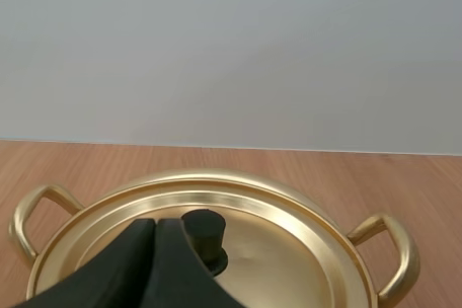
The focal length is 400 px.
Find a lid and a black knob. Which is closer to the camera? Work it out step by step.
Lid: pixel (275, 261), depth ≈ 21.7 cm
Black knob: pixel (208, 235), depth ≈ 19.6 cm
Depths: 19.6 < 21.7
Closer: black knob
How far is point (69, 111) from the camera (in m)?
0.427
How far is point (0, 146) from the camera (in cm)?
43.8
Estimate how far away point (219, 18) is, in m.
0.372
